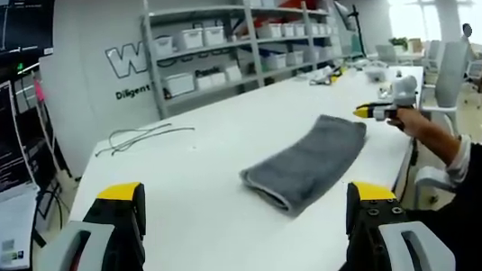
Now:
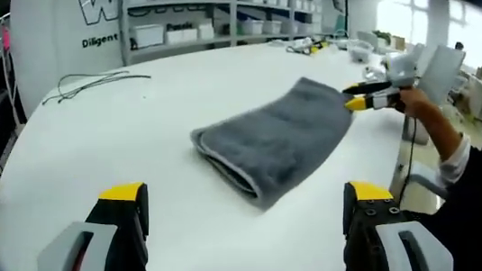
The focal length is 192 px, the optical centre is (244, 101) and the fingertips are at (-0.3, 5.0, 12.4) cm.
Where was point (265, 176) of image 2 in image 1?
[293, 195]
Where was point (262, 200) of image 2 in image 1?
[292, 211]
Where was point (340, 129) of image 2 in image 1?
[352, 152]
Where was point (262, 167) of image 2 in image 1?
[291, 189]
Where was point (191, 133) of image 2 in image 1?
[240, 173]
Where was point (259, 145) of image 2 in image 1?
[289, 174]
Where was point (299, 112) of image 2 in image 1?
[320, 144]
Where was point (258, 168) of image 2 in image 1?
[289, 190]
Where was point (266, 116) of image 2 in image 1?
[294, 152]
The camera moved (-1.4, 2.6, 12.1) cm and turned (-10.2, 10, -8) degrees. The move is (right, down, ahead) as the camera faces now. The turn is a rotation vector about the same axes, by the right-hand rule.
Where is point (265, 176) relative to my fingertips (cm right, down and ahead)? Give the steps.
Match in image 1: (293, 195)
Lens distortion: too large to triangulate
Depth by eye ≈ 20.7 cm
Right of the camera ≈ 2.4 cm
Down from the camera ≈ 8.5 cm
From the fingertips = (right, down, depth) - fingertips = (2.4, 8.5, 20.7) - (-0.3, 5.0, 12.4) = (2.7, 3.5, 8.3) cm
If I closed now, would that point be between the fingertips? no
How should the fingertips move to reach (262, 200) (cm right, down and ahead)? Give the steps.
Match in image 1: (292, 211)
Lens distortion: too large to triangulate
Depth by eye ≈ 19.8 cm
Right of the camera ≈ 2.0 cm
Down from the camera ≈ 11.3 cm
From the fingertips = (right, down, depth) - fingertips = (2.0, 11.3, 19.8) - (-0.3, 5.0, 12.4) = (2.3, 6.3, 7.4) cm
If I closed now, would that point be between the fingertips? no
